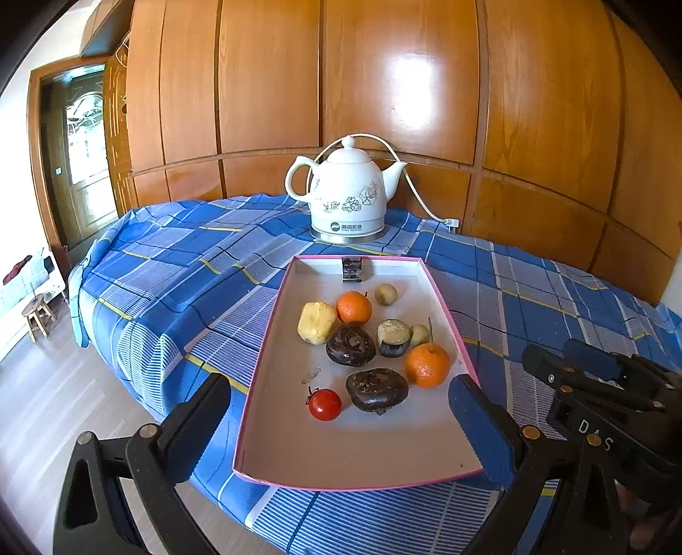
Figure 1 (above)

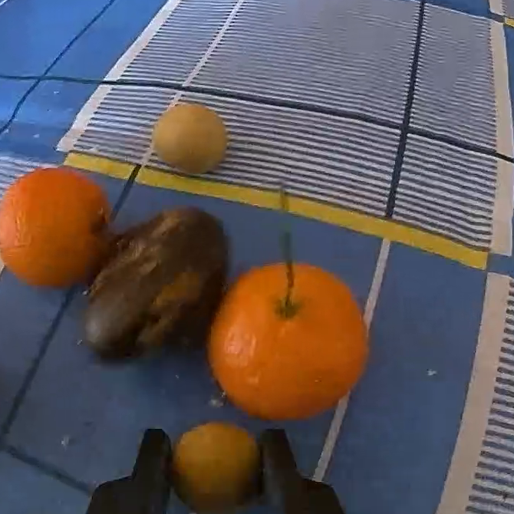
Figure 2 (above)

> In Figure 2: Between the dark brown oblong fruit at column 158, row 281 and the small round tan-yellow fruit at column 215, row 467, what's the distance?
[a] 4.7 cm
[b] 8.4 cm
[a] 4.7 cm
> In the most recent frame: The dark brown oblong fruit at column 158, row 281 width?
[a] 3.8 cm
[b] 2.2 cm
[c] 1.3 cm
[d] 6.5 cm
[a] 3.8 cm
